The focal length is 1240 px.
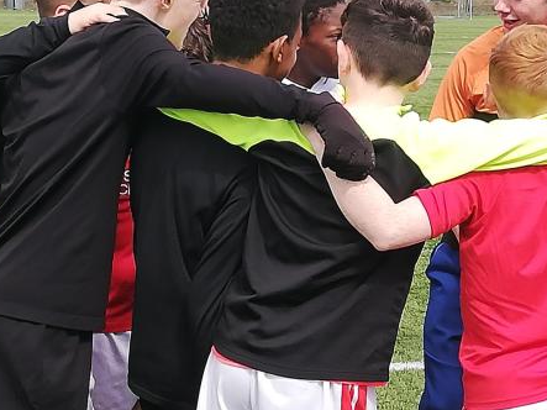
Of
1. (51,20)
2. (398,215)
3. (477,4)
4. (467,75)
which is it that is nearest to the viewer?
(398,215)

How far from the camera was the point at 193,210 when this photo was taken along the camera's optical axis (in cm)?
304

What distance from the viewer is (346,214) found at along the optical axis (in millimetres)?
2750

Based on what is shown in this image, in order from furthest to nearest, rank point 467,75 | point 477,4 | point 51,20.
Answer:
1. point 477,4
2. point 467,75
3. point 51,20

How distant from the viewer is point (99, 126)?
10.0 ft

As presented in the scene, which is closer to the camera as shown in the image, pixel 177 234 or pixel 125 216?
pixel 177 234

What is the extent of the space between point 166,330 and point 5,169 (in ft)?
1.94

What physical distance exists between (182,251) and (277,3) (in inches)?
25.3

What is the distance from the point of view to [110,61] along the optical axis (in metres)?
3.03

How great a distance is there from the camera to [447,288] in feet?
12.6

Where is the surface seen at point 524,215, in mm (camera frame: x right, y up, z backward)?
(558, -22, -2739)

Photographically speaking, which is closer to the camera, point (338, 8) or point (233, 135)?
point (233, 135)

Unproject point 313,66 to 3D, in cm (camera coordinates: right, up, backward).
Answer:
(12, 42, -381)

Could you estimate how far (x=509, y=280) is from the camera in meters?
2.77

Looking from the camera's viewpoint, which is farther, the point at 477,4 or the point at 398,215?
the point at 477,4

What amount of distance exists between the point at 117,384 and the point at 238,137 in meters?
1.08

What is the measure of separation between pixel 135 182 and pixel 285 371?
65cm

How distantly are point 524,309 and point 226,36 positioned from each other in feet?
3.21

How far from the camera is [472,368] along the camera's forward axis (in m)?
2.82

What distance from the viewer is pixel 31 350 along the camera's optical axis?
312 centimetres

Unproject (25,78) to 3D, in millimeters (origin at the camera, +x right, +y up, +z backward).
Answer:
(-607, 310, -3155)

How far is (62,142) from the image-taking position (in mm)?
3077

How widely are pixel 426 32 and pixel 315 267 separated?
60 centimetres
